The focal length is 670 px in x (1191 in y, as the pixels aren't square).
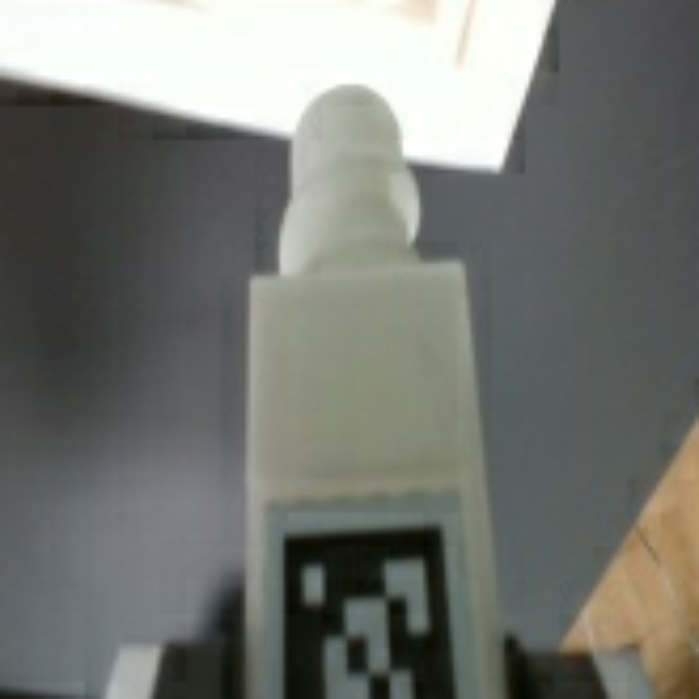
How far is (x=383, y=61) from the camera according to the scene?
18.6 centimetres

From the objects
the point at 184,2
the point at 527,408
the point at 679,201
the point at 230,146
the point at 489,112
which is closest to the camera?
the point at 184,2

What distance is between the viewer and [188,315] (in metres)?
0.270

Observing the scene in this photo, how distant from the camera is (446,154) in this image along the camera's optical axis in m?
0.203

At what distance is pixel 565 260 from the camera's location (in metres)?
0.272

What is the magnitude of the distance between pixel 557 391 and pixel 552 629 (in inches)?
5.65

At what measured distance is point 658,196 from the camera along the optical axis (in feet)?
0.852

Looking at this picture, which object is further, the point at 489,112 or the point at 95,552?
the point at 95,552

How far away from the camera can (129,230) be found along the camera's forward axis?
247mm

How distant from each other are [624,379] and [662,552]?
1973 millimetres

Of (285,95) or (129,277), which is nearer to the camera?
(285,95)

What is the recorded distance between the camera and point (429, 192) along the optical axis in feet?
0.818

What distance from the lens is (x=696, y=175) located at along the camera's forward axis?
0.256m

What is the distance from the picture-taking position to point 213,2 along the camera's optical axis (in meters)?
0.175

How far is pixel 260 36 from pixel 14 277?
5.17 inches

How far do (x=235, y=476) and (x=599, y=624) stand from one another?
7.072 feet

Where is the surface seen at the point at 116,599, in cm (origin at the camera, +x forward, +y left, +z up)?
(36.8, 12.9, -7.8)

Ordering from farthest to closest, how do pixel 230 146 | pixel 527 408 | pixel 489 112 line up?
1. pixel 527 408
2. pixel 230 146
3. pixel 489 112

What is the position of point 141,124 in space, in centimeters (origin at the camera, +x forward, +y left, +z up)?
(22.6, 7.1, 4.3)

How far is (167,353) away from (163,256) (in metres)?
0.033

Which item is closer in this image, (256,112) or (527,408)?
(256,112)

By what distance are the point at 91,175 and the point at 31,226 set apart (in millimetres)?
28

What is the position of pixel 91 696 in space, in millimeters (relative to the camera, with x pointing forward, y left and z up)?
(421, 163, -124)
